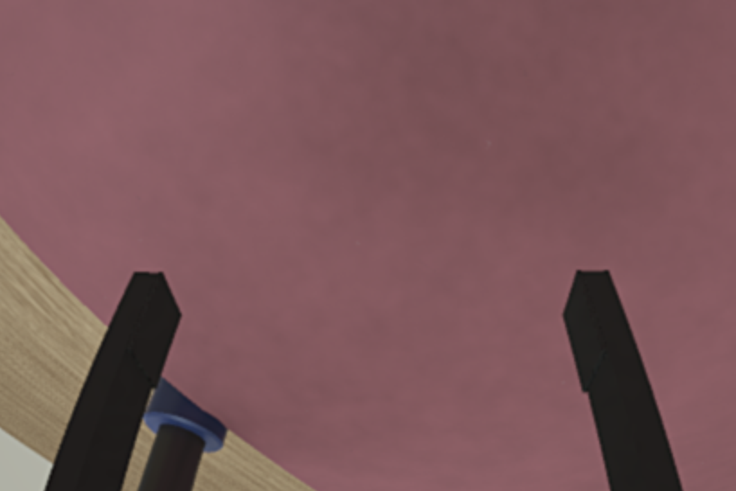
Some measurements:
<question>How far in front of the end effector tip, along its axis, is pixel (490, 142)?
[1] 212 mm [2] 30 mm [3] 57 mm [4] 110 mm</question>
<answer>4</answer>
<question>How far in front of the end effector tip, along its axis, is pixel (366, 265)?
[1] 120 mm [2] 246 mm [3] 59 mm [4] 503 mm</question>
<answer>1</answer>
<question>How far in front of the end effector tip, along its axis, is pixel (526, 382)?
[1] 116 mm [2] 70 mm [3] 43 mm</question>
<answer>1</answer>
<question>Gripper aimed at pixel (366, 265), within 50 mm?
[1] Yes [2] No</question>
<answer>2</answer>
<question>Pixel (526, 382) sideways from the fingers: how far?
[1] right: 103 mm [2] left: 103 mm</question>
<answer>1</answer>
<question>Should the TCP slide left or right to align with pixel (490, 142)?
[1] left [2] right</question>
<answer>2</answer>
